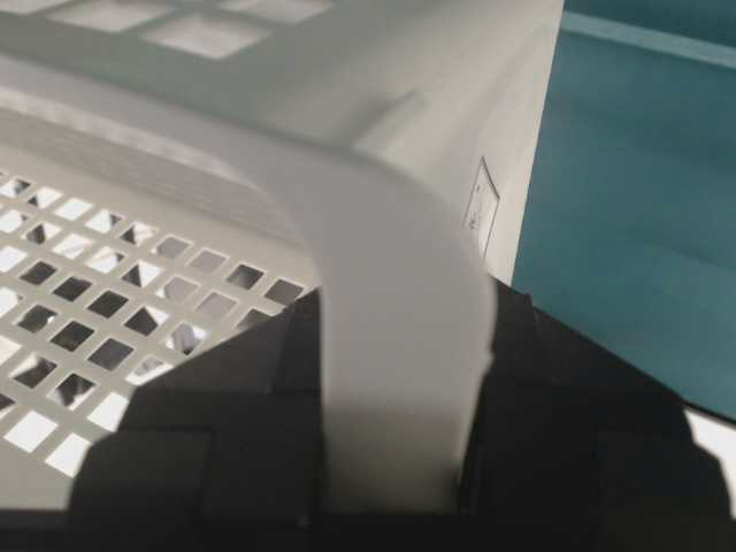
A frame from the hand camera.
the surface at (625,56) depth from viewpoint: 21.0 inches
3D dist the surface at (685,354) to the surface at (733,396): 1.9 inches
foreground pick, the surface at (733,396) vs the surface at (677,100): The surface at (677,100)
